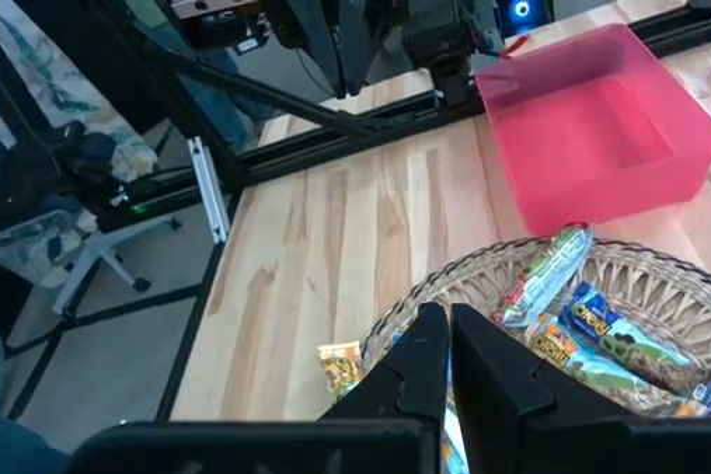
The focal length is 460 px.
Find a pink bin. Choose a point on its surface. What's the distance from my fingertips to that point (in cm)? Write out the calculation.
Where the fingertips would meet: pixel (456, 327), depth ≈ 10.9 cm
Pink bin: pixel (606, 135), depth ≈ 52.6 cm
Forward = object depth − fingertip depth = 52.6 − 10.9 = 41.7 cm
Right of the fingertips ≈ 21.5 cm
Down from the fingertips ≈ -15.1 cm
Total distance = √(forward² + right² + down²) = √(41.7² + 21.5² + (-15.1)²) = 49.3 cm
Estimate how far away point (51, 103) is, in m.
2.49
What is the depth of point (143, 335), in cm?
186.4
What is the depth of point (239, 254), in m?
0.62
